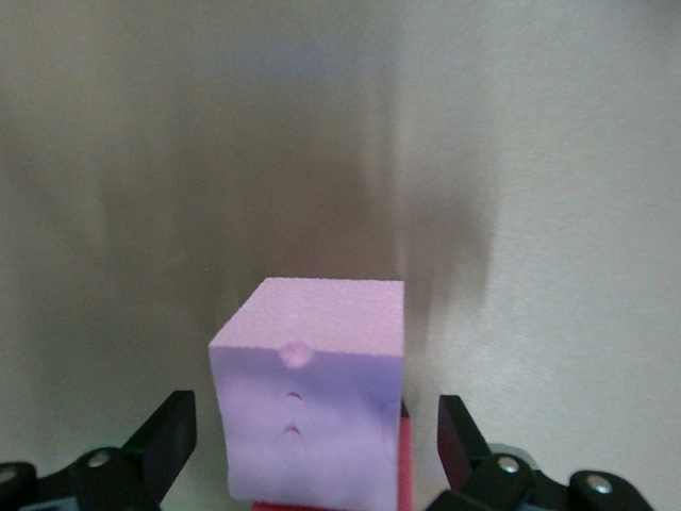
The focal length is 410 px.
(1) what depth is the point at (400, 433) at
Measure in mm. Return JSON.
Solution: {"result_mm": 180}
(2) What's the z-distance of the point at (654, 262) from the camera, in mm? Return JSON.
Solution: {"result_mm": 154}
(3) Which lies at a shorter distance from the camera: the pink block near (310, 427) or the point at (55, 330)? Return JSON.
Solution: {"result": "pink block near (310, 427)"}
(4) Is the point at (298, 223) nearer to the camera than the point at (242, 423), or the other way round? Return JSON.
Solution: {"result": "point at (242, 423)"}
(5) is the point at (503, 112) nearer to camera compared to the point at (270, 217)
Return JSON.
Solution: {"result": true}
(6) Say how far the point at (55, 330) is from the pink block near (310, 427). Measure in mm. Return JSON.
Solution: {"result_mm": 156}
